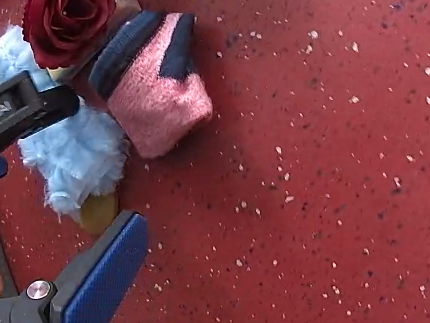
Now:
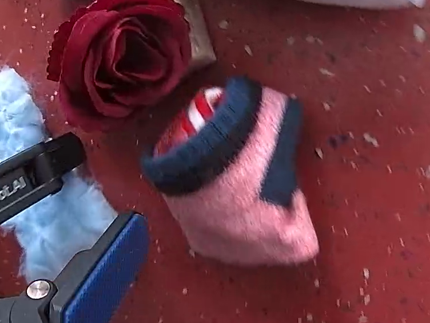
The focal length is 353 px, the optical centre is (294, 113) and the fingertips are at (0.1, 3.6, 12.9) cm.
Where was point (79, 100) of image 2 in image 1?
[45, 44]
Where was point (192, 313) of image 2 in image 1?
[157, 227]
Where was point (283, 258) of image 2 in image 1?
[183, 121]
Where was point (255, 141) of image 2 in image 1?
[156, 41]
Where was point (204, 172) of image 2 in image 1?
[121, 65]
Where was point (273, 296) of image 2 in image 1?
[211, 191]
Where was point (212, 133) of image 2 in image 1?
[123, 38]
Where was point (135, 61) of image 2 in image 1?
[75, 10]
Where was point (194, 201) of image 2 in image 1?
[119, 92]
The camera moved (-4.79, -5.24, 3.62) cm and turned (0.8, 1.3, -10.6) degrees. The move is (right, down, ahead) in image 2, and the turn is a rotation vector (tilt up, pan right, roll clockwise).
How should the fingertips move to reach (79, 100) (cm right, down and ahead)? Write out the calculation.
In image 1: (45, 44)
Lens distortion: too large to triangulate
Depth ≈ 11.2 cm
Right of the camera ≈ -7.9 cm
Down from the camera ≈ -0.5 cm
Offset = (right, down, depth) − fingertips = (-7.9, -0.5, 11.2) − (0.1, 3.6, 12.9) = (-8.0, -4.1, -1.7) cm
Would the fingertips close on that exact spot? no
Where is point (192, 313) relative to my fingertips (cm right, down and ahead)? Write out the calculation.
In image 1: (157, 227)
Lens distortion: too large to triangulate
Depth ≈ 16.5 cm
Right of the camera ≈ -5.6 cm
Down from the camera ≈ 11.0 cm
Offset = (right, down, depth) − fingertips = (-5.6, 11.0, 16.5) − (0.1, 3.6, 12.9) = (-5.7, 7.4, 3.6) cm
Would the fingertips close on that exact spot? no
